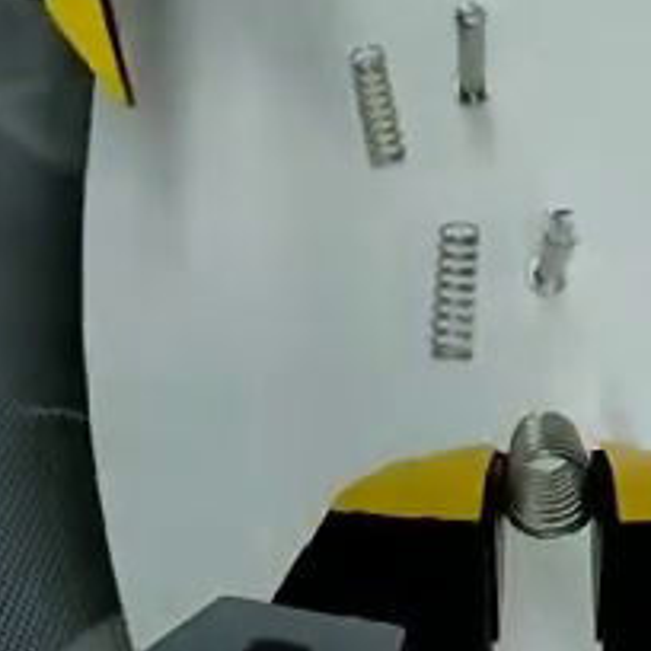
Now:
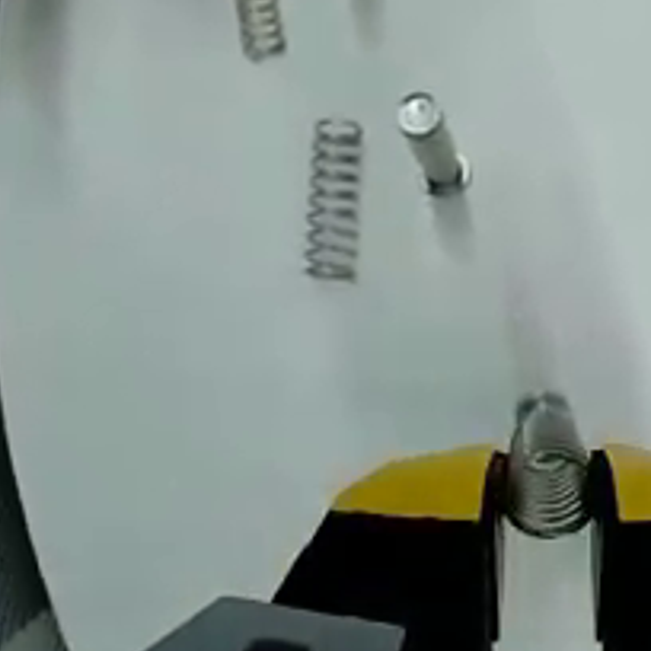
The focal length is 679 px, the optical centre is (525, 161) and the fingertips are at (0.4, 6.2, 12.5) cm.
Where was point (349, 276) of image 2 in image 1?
[466, 356]
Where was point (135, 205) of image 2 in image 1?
[257, 285]
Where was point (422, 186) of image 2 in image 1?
[536, 282]
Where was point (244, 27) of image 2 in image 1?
[367, 134]
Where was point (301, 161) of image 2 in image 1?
[425, 259]
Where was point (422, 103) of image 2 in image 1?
[570, 219]
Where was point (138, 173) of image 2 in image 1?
[261, 257]
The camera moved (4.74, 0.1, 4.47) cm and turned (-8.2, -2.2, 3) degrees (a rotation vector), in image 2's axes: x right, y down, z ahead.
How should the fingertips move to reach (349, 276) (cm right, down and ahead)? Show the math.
Same point in image 1: (466, 356)
Lens distortion: small
Corrected for the turn = (466, 356) rotated by (8.2, 2.2, -3) degrees = (501, 256)
Shift in x = 501 - 349 = 152 px
Pixels from centre = 501 - 525 = -24 px
Depth = (focal length * move right - pixels from centre * move ahead) / shift = (679 * 4.74 - (-24) * 4.47) / 152 = (3218.46 - (-107.28)) / 152 = 3325.74 / 152 = 21.9 cm
Right of the camera ≈ -5.9 cm
Down from the camera ≈ 3.8 cm
From the fingertips = (right, down, depth) - fingertips = (-5.9, 3.8, 21.9) - (0.4, 6.2, 12.5) = (-6.3, -2.4, 9.4) cm
Between the fingers? no
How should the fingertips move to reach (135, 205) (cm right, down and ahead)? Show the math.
Same point in image 1: (257, 285)
Lens distortion: too large to triangulate
Depth by eye ≈ 21.9 cm
Right of the camera ≈ -14.3 cm
Down from the camera ≈ 1.6 cm
From the fingertips = (right, down, depth) - fingertips = (-14.3, 1.6, 21.9) - (0.4, 6.2, 12.5) = (-14.7, -4.6, 9.4) cm
Between the fingers? no
